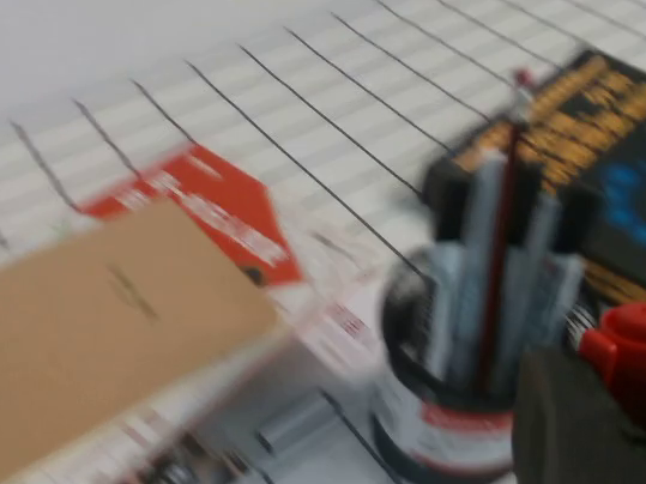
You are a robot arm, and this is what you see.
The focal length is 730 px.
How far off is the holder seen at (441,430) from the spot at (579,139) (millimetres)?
243 millimeters
